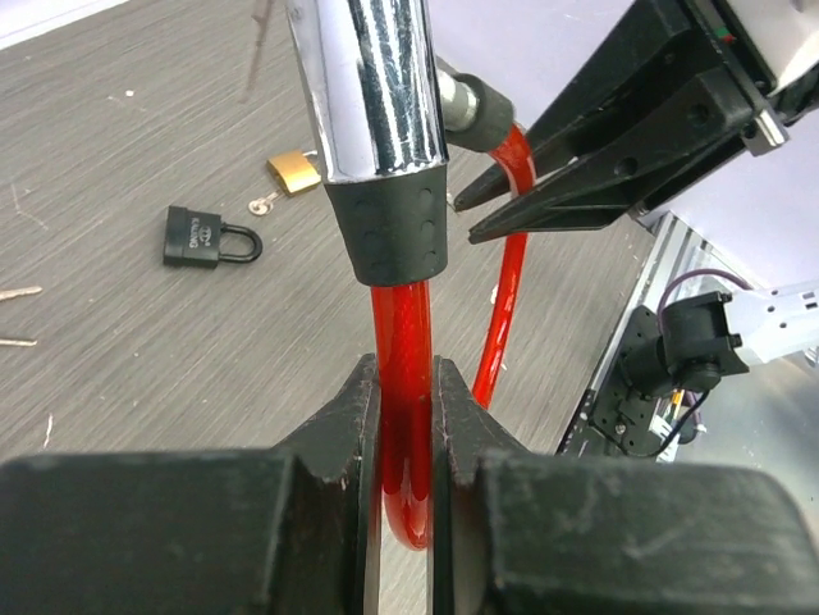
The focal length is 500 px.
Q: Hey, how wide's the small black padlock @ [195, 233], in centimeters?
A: 5
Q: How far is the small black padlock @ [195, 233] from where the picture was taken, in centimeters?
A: 47
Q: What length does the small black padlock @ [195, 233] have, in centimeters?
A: 9
